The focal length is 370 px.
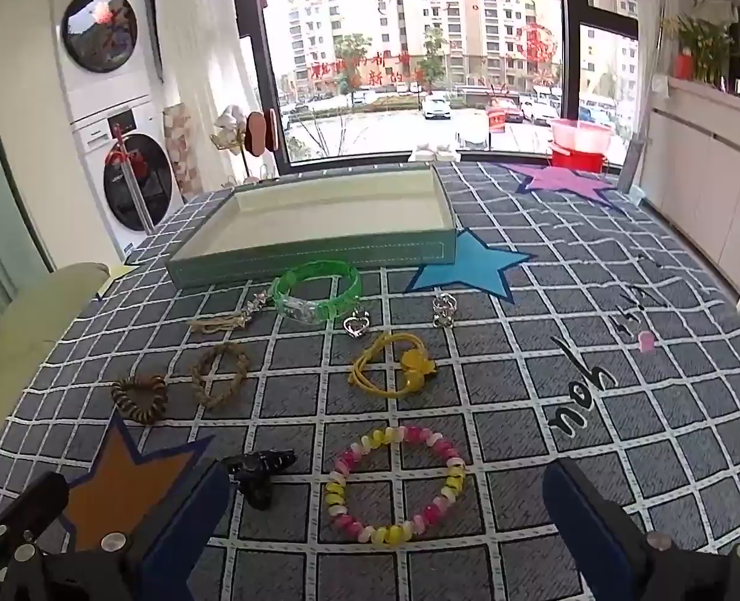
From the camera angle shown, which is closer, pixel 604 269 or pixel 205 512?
pixel 205 512

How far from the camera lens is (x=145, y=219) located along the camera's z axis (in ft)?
4.160

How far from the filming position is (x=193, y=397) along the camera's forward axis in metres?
0.236

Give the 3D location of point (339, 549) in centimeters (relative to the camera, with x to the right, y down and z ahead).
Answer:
(-1.6, 11.5, 14.5)

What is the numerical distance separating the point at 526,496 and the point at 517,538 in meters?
0.024

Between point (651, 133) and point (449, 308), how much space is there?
223.9 centimetres

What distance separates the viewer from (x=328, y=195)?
50.0 centimetres

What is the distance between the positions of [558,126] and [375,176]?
5.646ft

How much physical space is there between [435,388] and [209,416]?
149 millimetres

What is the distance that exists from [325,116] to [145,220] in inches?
49.91

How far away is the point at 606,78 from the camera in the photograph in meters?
1.593

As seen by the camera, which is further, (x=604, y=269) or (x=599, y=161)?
(x=599, y=161)

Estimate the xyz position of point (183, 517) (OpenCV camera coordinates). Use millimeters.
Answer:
(-46, 50, 70)

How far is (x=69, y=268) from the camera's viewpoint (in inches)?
24.95

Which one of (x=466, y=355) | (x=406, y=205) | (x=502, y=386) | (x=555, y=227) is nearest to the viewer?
(x=502, y=386)

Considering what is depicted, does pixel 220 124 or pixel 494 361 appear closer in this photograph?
pixel 494 361

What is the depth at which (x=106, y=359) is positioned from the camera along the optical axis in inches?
11.29

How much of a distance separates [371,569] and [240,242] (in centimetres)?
38.0

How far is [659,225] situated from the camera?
39.6 cm

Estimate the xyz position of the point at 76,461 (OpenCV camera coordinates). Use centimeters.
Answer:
(-22.3, 10.9, 19.4)

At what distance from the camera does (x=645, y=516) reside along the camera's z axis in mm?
128

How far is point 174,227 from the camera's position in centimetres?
53.5

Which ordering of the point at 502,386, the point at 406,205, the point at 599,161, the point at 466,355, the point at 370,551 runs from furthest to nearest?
the point at 599,161 > the point at 406,205 > the point at 466,355 > the point at 502,386 > the point at 370,551
